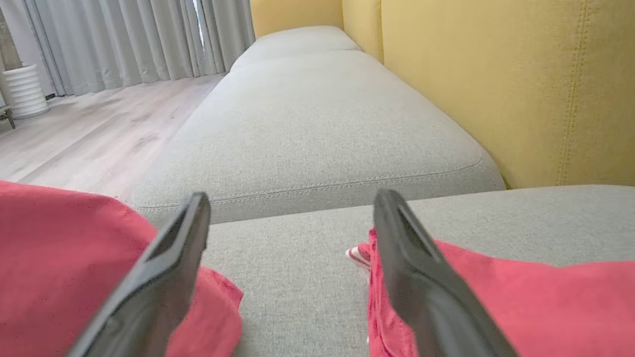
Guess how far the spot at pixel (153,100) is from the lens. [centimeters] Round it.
Roughly 282cm.
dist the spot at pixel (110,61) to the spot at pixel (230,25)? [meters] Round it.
Roughly 1.14m.
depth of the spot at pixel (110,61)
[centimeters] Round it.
Roughly 347cm.
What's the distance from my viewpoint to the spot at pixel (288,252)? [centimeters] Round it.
Roughly 34cm.
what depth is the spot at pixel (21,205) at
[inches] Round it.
Roughly 7in.
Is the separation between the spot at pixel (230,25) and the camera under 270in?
Yep.
